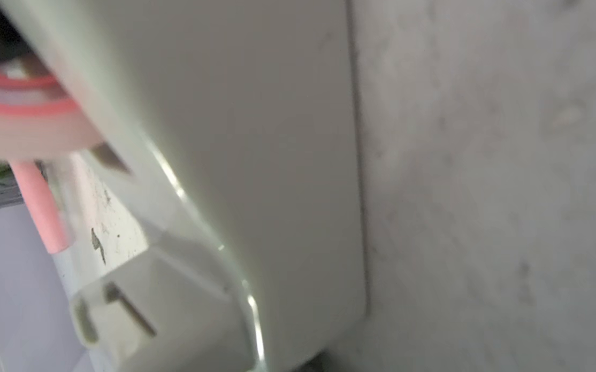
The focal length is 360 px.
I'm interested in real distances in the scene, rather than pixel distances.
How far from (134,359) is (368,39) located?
0.060 meters

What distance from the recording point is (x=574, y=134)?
41mm

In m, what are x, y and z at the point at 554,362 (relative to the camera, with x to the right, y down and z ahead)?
(0.035, 0.022, 0.052)

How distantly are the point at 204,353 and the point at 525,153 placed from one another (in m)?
0.055

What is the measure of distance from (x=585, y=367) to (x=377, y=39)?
0.049 m

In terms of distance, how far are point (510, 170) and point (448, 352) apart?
0.113 feet

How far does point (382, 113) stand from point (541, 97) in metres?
0.021

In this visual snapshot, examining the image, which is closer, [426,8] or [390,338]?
[426,8]

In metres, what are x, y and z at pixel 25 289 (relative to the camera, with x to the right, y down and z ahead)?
(-0.528, 0.185, 0.693)

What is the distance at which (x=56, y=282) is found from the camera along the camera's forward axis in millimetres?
725

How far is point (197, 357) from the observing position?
0.198 feet

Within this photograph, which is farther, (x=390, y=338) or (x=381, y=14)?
(x=390, y=338)

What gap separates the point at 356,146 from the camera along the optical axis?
0.203 ft

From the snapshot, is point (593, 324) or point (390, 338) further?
point (390, 338)

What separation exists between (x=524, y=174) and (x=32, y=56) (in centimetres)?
6.7

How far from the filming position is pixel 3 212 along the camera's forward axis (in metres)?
0.704

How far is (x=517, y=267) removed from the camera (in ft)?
0.167

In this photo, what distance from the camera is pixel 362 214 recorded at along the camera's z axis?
0.068m

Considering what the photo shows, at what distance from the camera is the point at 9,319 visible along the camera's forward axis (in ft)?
2.196

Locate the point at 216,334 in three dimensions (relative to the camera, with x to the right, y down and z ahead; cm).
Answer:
(-1.4, 2.3, 6.2)

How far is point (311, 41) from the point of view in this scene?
2.07 inches
